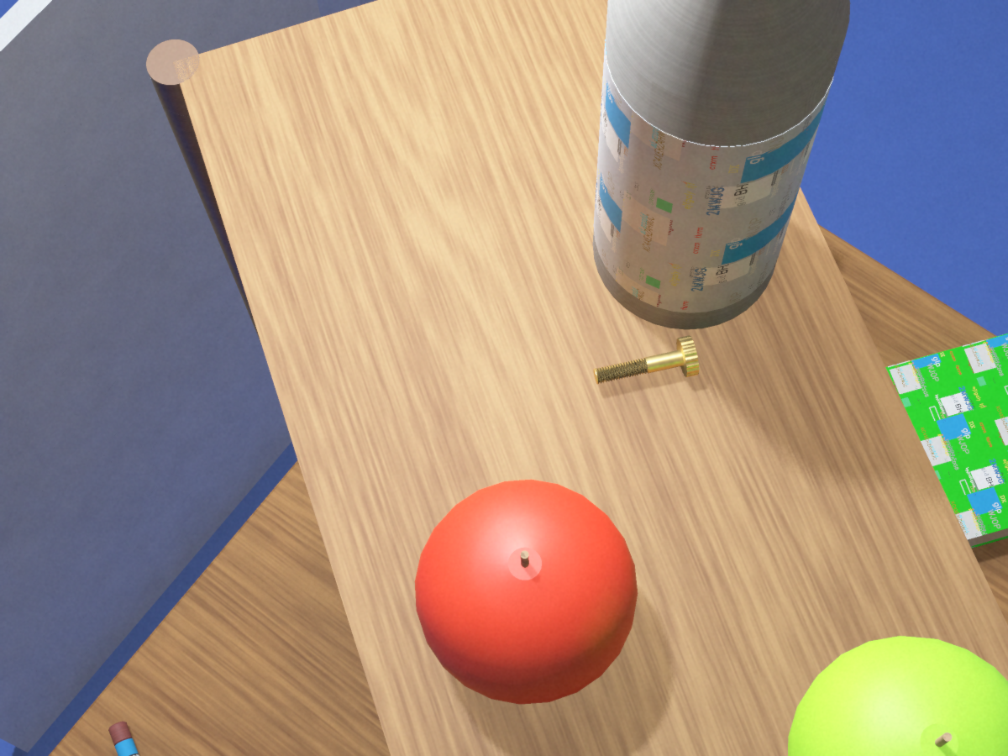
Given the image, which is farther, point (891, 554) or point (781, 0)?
point (891, 554)

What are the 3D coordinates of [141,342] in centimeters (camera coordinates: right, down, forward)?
(-37.2, -3.7, 163.8)

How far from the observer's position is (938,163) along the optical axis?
2.32 meters

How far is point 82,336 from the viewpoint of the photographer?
1.53 metres

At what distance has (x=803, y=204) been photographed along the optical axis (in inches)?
23.56

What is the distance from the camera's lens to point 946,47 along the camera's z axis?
239.6 centimetres

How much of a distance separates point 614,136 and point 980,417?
0.72 m

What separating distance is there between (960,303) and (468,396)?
1793mm

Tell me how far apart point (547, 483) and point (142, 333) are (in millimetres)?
1183

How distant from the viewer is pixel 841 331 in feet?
1.90

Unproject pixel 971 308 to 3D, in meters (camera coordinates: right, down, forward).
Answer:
(0.654, -0.097, 2.236)

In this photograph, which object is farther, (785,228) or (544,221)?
(544,221)

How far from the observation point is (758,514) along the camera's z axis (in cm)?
55.4

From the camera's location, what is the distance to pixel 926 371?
45.20 inches

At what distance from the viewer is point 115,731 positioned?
3.565 ft

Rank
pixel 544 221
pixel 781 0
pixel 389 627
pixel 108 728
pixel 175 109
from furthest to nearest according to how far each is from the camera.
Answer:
pixel 108 728 > pixel 175 109 > pixel 544 221 > pixel 389 627 > pixel 781 0

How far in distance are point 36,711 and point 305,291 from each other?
1.54 metres
